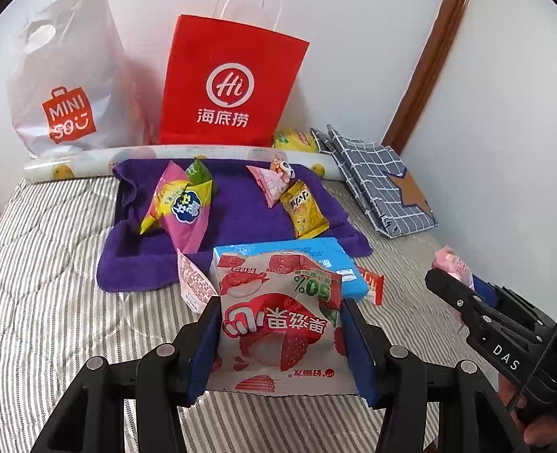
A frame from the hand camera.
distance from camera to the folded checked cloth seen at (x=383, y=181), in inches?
22.5
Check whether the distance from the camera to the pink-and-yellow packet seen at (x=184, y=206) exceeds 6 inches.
yes
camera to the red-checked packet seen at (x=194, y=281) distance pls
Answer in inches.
8.5
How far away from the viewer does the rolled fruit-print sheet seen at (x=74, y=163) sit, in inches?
11.5
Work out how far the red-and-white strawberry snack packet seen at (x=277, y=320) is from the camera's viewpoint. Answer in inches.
3.6
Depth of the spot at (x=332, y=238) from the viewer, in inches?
12.0
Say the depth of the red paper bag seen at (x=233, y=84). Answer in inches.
15.0
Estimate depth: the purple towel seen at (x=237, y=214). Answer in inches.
14.5
